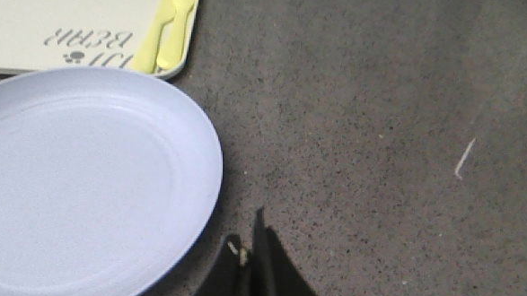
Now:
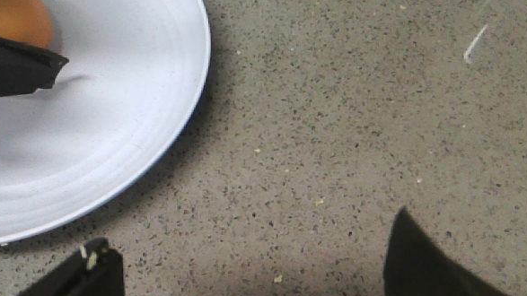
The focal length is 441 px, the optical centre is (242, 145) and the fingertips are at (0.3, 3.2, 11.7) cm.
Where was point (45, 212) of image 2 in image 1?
out of view
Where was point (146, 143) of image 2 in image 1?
[167, 249]
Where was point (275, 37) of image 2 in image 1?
[275, 160]
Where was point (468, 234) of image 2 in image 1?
out of view
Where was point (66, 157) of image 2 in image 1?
[98, 262]
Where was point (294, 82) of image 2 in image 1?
[292, 197]
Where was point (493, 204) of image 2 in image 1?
out of view
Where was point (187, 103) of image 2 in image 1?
[202, 215]
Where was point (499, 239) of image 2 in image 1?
out of view
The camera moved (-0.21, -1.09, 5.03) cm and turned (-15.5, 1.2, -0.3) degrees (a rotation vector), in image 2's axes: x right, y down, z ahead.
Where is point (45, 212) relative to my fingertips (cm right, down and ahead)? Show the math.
In image 1: out of view, so can't triangulate
Depth: about 21.5 cm
Right of the camera = (x - centre x) * depth / focal length = (45 - 242) * 21.5 / 441 = -9.6 cm
Down from the camera = (y - centre y) * depth / focal length = (212 - 145) * 21.5 / 441 = 3.3 cm
From the fingertips = (right, down, depth) - fingertips = (-9.6, 3.3, 21.5) - (0.3, 3.2, 11.7) = (-9.9, 0.1, 9.8) cm
Between the fingers? no
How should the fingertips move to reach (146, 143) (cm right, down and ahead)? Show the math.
In image 1: (167, 249)
Lens distortion: small, but there's too little parallax to triangulate reliably
Depth: about 23.9 cm
Right of the camera = (x - centre x) * depth / focal length = (146 - 242) * 23.9 / 441 = -5.2 cm
Down from the camera = (y - centre y) * depth / focal length = (143 - 145) * 23.9 / 441 = -0.1 cm
From the fingertips = (right, down, depth) - fingertips = (-5.2, -0.1, 23.9) - (0.3, 3.2, 11.7) = (-5.5, -3.3, 12.2) cm
Between the fingers? no
